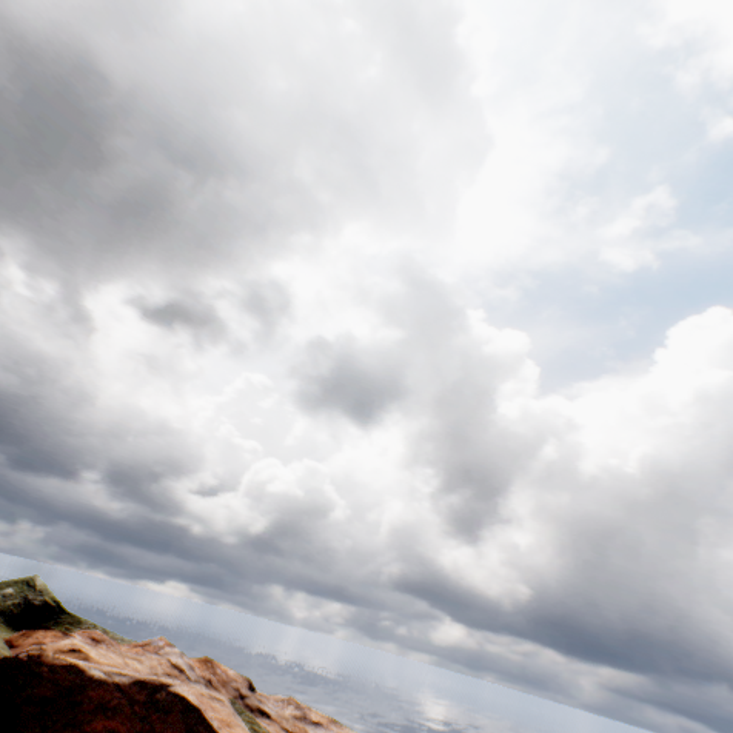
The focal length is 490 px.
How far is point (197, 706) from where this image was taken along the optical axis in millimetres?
25284

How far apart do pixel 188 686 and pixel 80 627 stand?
1409 centimetres

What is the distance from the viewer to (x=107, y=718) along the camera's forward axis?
77.1 ft

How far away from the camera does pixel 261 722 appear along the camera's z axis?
38961 mm

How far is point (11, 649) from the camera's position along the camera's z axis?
27.4 metres

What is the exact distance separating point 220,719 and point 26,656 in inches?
469

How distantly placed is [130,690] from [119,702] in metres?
0.74

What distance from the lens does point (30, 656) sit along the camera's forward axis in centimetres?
2435

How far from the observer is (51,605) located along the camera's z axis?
137 ft

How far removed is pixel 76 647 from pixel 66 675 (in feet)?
10.1

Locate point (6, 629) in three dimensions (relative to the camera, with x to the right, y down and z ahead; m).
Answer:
(-28.88, 21.23, 36.33)

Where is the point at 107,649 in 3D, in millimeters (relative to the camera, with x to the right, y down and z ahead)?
(-17809, 19476, 31303)

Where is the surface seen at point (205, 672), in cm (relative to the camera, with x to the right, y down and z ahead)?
(-1337, 2537, 3808)

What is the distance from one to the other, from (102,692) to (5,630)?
19.1 m

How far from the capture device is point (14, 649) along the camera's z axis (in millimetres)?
27377

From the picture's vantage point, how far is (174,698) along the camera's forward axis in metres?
24.7

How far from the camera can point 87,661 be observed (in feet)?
86.0
